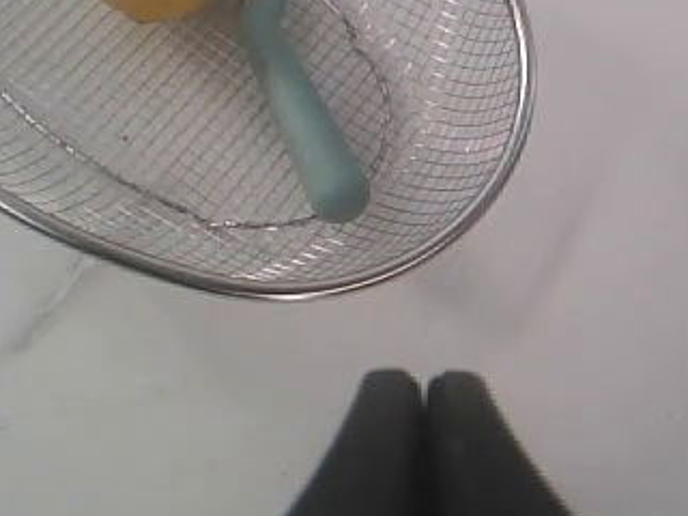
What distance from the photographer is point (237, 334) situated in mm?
422

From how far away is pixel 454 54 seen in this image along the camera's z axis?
43.7 centimetres

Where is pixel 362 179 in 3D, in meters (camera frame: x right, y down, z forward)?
(0.007, -0.031, 0.419)

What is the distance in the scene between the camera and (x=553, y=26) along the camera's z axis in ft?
1.579

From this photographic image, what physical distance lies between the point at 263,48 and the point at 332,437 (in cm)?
16.5

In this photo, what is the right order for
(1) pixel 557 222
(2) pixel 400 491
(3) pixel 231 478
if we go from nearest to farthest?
(2) pixel 400 491 < (3) pixel 231 478 < (1) pixel 557 222

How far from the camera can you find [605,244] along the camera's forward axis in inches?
17.68

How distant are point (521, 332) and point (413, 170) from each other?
8.0 centimetres

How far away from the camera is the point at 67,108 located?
44.0 centimetres

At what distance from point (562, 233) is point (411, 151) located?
0.240 ft

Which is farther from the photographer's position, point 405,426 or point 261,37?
point 261,37

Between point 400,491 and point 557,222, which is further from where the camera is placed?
point 557,222

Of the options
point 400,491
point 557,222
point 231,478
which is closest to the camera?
point 400,491

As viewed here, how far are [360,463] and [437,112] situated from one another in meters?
0.359

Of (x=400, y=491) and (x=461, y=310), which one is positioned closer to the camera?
(x=400, y=491)

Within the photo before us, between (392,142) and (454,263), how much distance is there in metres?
0.058

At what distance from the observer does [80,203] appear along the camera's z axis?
1.395 ft

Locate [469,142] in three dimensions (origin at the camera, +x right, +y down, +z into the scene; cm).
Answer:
(5.0, -4.6, 41.7)

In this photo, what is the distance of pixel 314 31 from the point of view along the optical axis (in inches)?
18.28

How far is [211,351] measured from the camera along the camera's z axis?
16.48 inches

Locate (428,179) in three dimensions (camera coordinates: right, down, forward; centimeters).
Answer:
(3.5, -3.2, 43.2)

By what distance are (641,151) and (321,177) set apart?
14.9cm

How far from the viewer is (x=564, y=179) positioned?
45.7 centimetres
